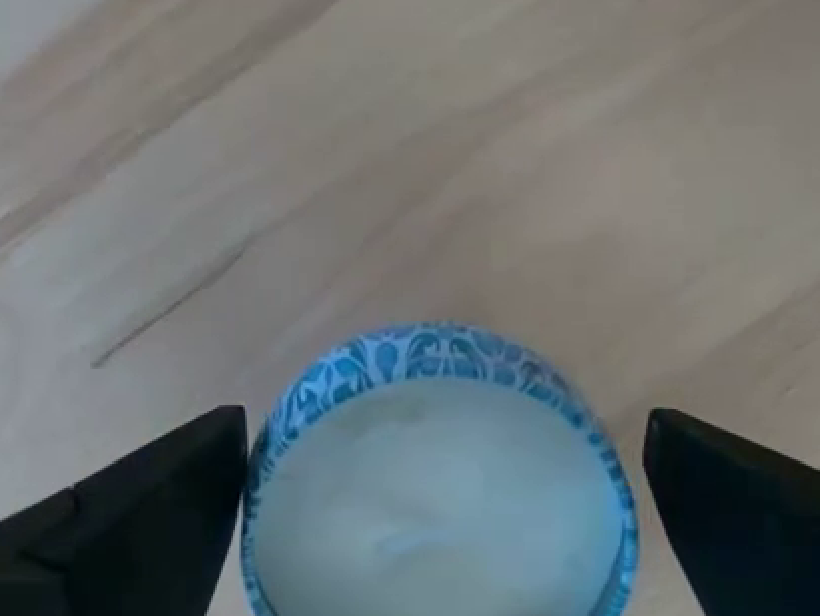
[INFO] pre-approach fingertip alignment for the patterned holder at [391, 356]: 0.010 m to the left and 0.020 m up
